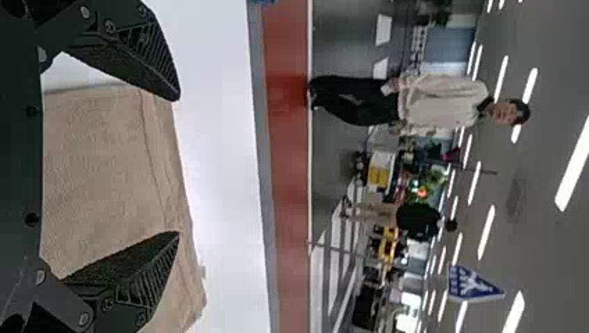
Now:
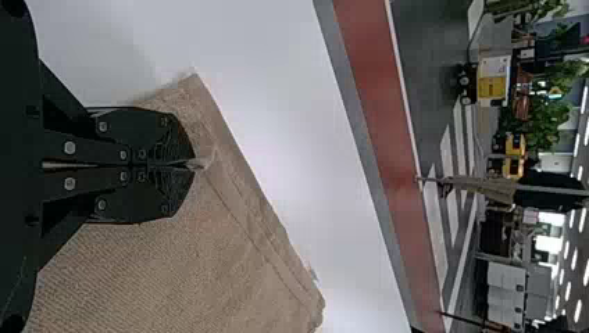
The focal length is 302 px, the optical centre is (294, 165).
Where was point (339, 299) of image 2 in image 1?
[218, 308]
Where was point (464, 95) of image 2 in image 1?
[358, 177]
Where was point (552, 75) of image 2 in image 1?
[423, 177]
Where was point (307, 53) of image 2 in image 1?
[239, 99]
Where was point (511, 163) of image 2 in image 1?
[386, 244]
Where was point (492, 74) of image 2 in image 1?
[381, 165]
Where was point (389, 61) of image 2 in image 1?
[302, 132]
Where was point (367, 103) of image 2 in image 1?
[276, 162]
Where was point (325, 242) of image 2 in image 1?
[218, 251]
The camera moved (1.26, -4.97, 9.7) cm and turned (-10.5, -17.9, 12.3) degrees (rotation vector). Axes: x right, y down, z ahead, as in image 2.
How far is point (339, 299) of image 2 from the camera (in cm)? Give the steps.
Match in image 1: (218, 308)
Lens distortion: small
Without the rotation = (218, 308) rotated by (10.5, 17.9, -12.3) degrees = (339, 246)
Parallax in y = 246 - 299 = -53 px
Pixels from centre = 246 - 165 = 81 px
Depth = (focal length * move down - pixels from centre * move ahead) / parallax = (302 * (-4.97) - 81 * 9.7) / (-53) = (-1500.94 - 785.7) / (-53) = -2286.64 / (-53) = 43.1 cm
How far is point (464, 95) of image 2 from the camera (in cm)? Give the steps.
Match in image 1: (358, 177)
Lens distortion: small
Without the rotation = (358, 177) rotated by (10.5, 17.9, -12.3) degrees = (464, 92)
Parallax in y = 92 - 95 = -3 px, too small to triangulate
Depth ≈ 514.4 cm
